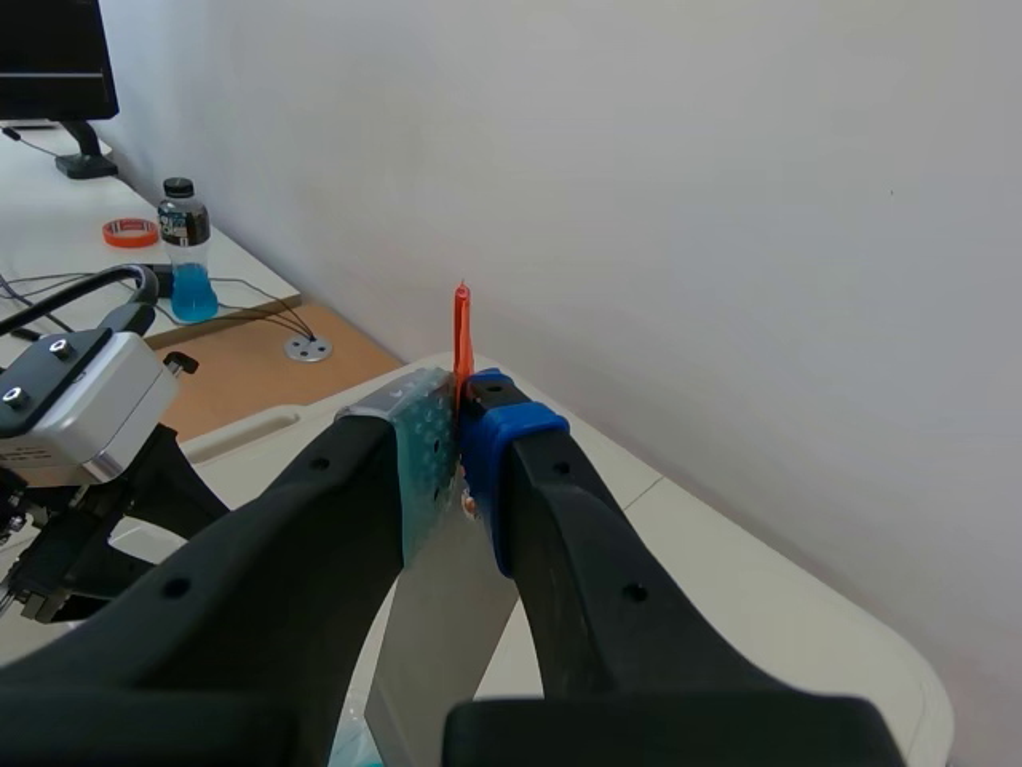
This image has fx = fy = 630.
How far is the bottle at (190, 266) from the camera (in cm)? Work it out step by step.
Real span ≈ 23.1 cm
Endpoints: (178, 178), (198, 322)
Apparent span = √((198 - 178)² + (322 - 178)²) = 145 px
Depth = focal length × real span / apparent span = 630 × 23.1 / 145 = 100.4 cm
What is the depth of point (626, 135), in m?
0.65
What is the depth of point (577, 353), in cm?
80.1
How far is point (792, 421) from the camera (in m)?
0.64
